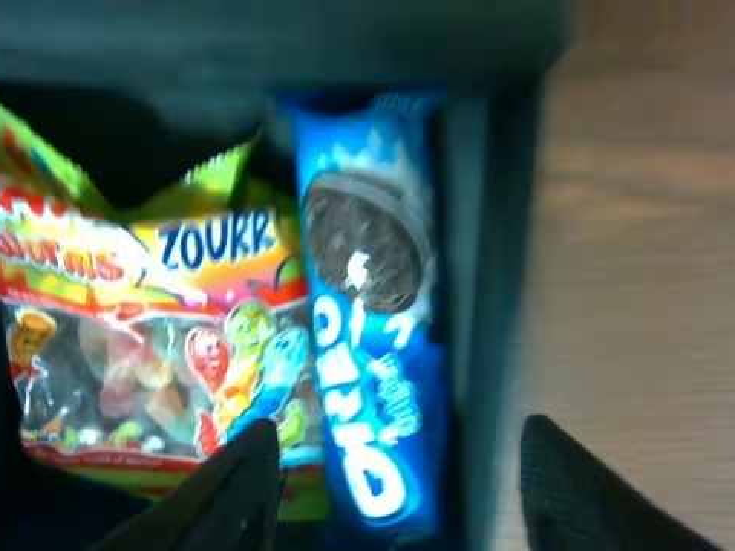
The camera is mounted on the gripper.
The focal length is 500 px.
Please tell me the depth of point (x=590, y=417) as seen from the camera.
Close to 8.1 inches.

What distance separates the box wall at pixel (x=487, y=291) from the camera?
The box wall at pixel (x=487, y=291) sits about 7.6 inches away.

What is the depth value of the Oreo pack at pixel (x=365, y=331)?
Approximately 6.2 inches.

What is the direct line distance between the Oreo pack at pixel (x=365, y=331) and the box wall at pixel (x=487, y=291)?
The distance is about 2.4 inches.

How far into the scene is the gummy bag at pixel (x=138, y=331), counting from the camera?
It's about 6.6 inches away.

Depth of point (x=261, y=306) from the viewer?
6.7 inches from the camera.

